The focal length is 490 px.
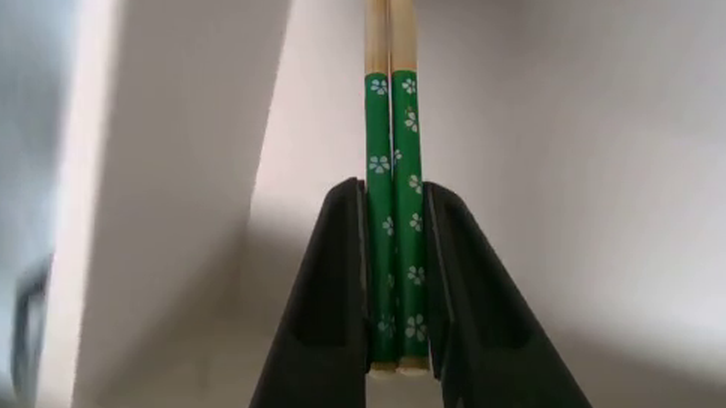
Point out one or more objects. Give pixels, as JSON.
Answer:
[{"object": "chopsticks", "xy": [389, 152]}]

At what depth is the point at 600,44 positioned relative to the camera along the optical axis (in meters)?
0.222

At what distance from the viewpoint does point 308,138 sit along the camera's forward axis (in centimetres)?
26.7

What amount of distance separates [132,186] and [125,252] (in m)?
0.030

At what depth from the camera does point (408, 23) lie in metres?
0.129

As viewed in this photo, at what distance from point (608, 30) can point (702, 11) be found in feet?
0.120

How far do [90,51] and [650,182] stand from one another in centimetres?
23.5

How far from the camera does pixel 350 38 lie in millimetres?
247

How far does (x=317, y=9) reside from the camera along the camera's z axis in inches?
9.71

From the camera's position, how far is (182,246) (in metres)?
0.233

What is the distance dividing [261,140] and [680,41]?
20.5cm

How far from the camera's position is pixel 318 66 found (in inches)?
10.02

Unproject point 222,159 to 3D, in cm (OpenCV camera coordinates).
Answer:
(-6.9, -2.2, 23.9)

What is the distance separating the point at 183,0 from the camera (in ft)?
0.576

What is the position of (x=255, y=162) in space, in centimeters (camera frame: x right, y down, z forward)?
(-6.0, -2.3, 27.3)
